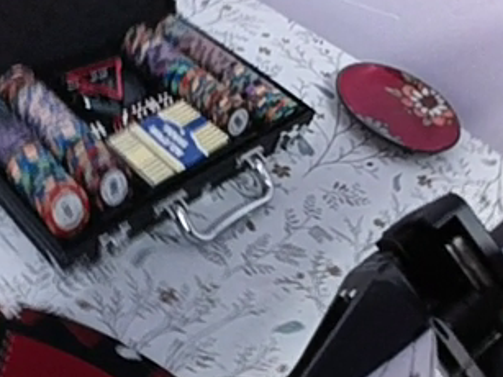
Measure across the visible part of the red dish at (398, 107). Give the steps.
Physical size ≈ 15.8 cm
Edges: (338, 77), (458, 137)
Apparent size = √((458 - 338)² + (137 - 77)²) = 134 px
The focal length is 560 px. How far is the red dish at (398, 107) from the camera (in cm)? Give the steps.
Depth = focal length × physical size / apparent size = 560 × 15.8 / 134 = 66.0 cm
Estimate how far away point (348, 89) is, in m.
0.620
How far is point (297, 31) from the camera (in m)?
0.703
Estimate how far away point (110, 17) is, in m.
0.539
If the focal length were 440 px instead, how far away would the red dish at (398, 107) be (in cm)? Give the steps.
Depth = focal length × physical size / apparent size = 440 × 15.8 / 134 = 51.9 cm
